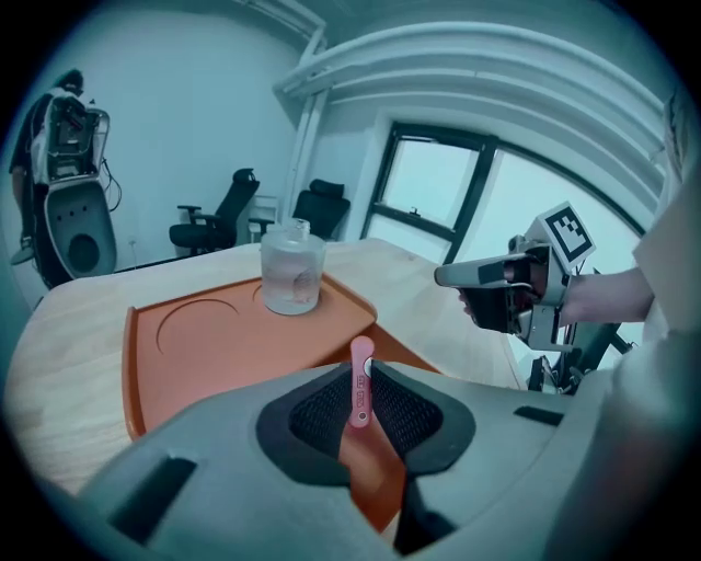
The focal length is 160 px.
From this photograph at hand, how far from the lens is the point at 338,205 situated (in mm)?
1413

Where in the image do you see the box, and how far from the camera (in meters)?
[209,351], 0.099 meters

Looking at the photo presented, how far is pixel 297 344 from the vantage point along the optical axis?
135mm

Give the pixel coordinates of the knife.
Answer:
(360, 378)

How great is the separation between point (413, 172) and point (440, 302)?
1422 millimetres

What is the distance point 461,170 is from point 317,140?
4.981ft

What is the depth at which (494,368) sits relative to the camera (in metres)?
0.26

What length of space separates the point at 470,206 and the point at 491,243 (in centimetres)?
34.4

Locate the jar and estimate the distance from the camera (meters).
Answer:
(290, 268), 0.139 meters

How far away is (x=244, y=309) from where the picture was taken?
0.15 metres

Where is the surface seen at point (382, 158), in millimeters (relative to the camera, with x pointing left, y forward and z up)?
(-268, 1375, 1181)

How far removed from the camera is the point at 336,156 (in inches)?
55.62

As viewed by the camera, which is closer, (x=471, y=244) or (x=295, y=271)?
(x=295, y=271)

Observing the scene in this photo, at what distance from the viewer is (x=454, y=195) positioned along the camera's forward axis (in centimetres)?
118.3

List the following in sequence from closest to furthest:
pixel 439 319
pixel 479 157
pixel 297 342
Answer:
1. pixel 297 342
2. pixel 439 319
3. pixel 479 157

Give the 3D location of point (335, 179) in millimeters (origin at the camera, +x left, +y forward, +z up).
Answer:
(191, 1490, 1009)

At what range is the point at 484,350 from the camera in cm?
30.3

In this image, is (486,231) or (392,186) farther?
(392,186)

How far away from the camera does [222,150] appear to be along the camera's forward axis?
1.09 m

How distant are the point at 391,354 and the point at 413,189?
160.1cm
